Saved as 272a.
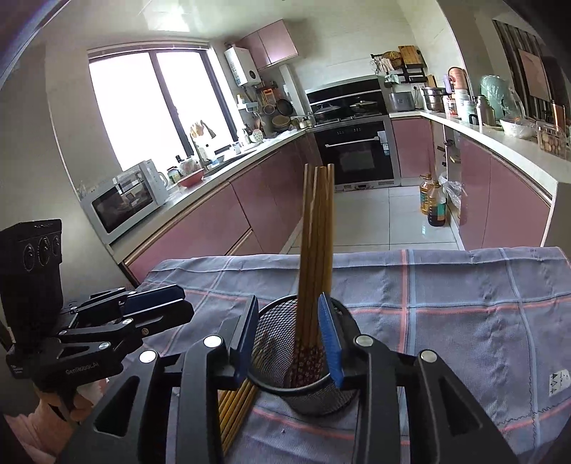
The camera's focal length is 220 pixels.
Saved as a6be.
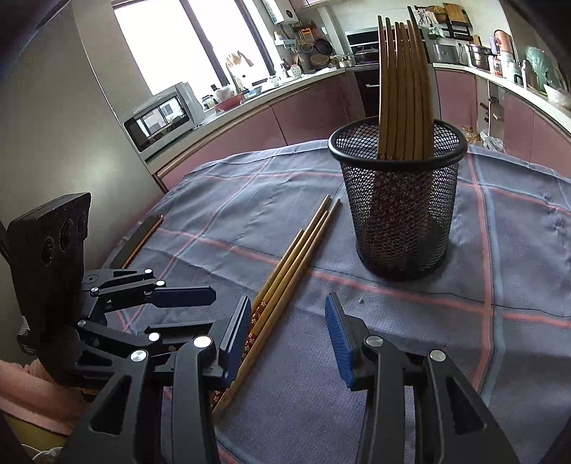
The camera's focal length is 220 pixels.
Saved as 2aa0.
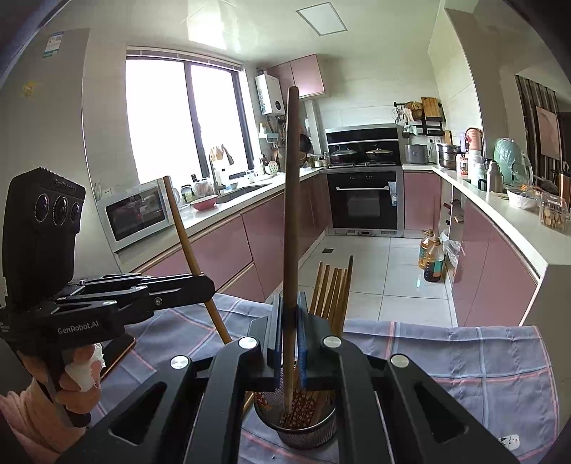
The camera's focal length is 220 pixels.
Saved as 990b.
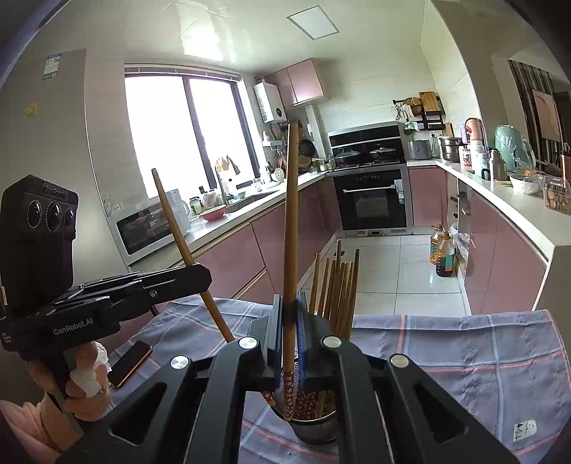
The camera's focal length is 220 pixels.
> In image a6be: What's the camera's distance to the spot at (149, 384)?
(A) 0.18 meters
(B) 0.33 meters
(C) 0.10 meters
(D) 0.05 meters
D
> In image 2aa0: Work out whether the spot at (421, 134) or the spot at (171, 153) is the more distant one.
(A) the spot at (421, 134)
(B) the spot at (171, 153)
A
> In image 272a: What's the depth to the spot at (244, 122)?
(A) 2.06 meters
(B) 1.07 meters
A
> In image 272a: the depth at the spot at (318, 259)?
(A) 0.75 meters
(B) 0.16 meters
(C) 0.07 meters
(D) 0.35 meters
B
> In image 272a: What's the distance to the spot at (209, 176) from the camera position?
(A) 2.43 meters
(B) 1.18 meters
B
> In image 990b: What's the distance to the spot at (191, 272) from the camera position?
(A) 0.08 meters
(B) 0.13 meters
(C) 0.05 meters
B
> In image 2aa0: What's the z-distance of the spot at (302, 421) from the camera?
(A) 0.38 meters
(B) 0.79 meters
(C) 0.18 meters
C
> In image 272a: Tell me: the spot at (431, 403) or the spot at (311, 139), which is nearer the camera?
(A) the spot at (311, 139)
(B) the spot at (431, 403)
B
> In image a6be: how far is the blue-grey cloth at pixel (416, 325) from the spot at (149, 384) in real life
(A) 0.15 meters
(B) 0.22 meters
A
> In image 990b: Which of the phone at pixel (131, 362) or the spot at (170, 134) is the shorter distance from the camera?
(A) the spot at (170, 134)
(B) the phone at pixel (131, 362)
B
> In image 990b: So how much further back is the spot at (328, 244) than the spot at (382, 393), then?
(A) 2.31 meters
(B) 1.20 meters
A
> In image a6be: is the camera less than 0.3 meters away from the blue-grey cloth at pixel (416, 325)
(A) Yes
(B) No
A
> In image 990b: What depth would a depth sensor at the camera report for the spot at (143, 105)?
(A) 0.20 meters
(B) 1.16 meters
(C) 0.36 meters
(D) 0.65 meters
B
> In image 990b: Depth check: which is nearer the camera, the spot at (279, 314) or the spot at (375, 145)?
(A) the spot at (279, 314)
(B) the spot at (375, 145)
A
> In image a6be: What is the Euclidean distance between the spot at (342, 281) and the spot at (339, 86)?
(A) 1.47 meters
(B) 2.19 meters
B
